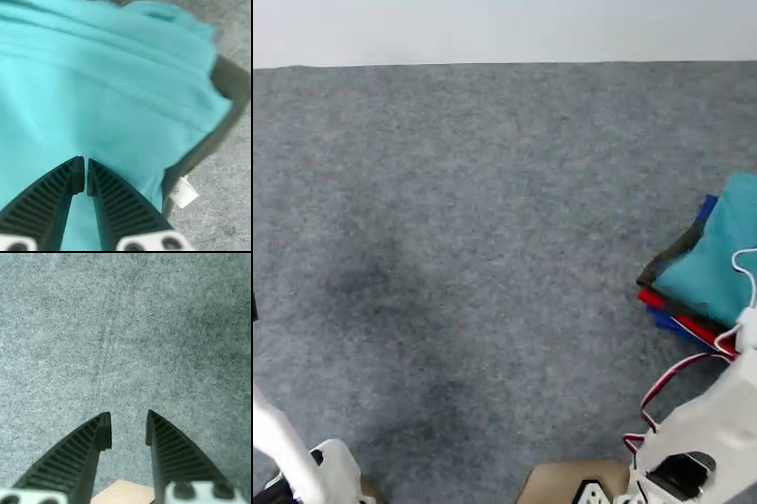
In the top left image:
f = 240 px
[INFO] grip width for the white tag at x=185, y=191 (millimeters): 14
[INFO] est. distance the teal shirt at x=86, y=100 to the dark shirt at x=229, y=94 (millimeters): 82
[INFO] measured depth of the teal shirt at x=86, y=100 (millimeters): 140
